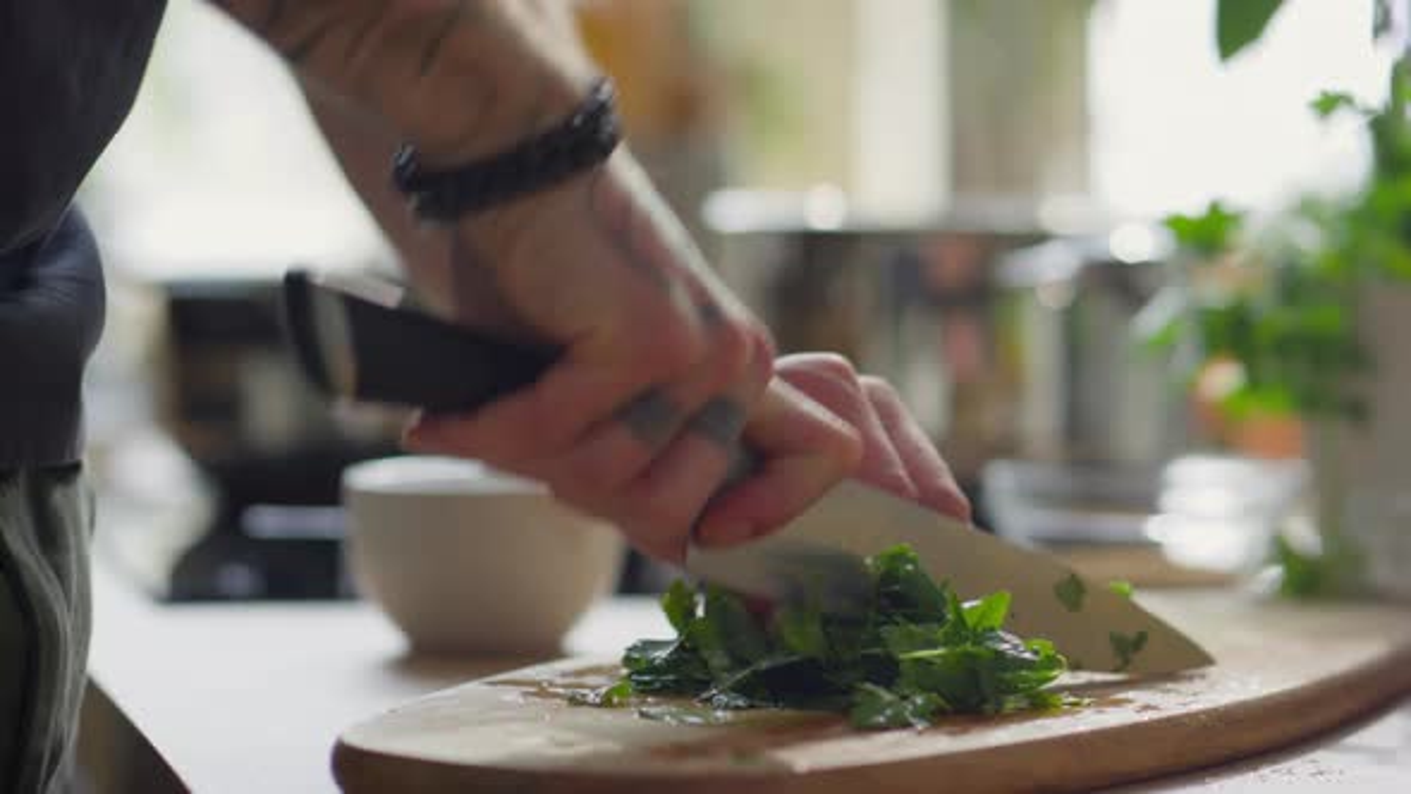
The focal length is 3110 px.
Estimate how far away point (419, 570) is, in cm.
127.5
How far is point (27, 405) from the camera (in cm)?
95.3
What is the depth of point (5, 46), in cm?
91.1
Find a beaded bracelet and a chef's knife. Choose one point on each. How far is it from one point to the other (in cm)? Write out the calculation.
Beaded bracelet: pixel (512, 163), depth: about 92.8 cm
Chef's knife: pixel (773, 565), depth: about 104.4 cm
Difference across the image: about 14.9 cm
Depth difference = 104.4 - 92.8 = 11.6 cm
Total distance = sqrt(difference across the image^2 + depth difference^2) = sqrt(14.9^2 + 11.6^2) = 18.9 cm
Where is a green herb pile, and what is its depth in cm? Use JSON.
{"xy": [847, 656], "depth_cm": 103.0}
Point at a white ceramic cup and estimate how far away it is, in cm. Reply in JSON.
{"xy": [472, 556], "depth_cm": 127.2}
